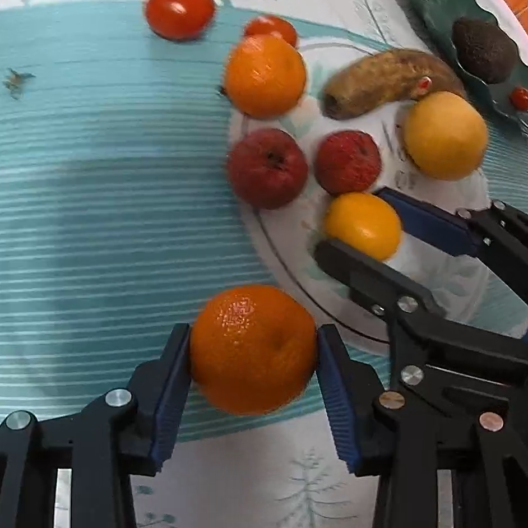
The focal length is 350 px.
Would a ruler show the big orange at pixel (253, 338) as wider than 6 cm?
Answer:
no
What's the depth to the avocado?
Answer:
~20.6 cm
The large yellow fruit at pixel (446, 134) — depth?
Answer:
~15.9 cm
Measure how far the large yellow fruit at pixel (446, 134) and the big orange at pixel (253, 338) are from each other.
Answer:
~15.0 cm
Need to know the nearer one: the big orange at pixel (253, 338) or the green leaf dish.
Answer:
the big orange
